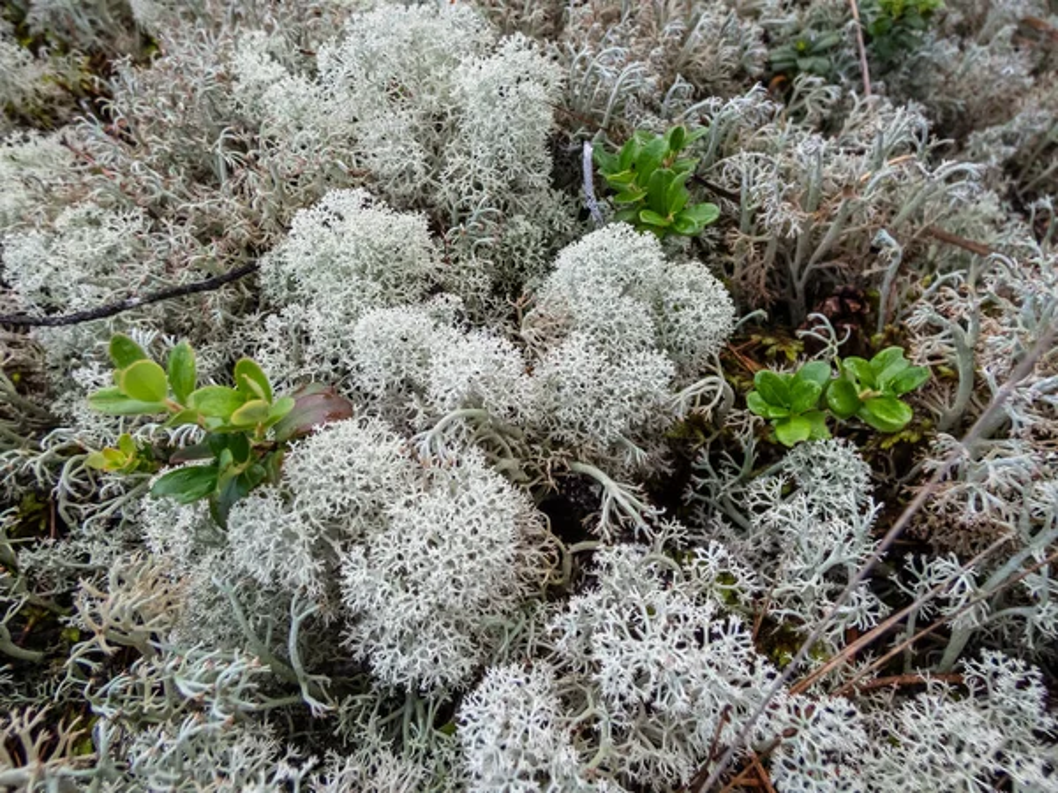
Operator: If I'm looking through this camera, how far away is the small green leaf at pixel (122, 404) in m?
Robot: 0.175
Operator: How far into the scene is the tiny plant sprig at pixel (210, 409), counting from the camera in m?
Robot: 0.180
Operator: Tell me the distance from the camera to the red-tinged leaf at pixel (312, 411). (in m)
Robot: 0.198
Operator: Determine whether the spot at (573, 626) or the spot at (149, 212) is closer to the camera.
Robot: spot at (573, 626)
